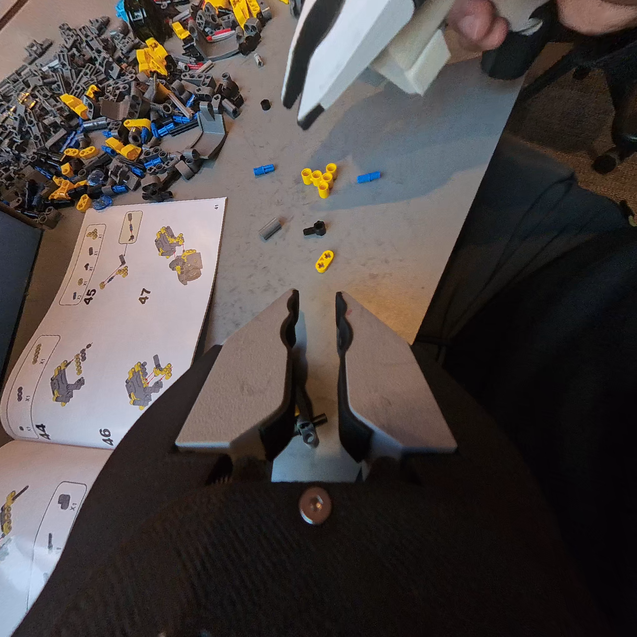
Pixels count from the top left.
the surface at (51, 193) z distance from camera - 23.2 cm
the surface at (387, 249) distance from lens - 17.6 cm
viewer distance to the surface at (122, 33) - 27.9 cm
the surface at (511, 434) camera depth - 13.8 cm
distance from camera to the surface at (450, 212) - 17.6 cm
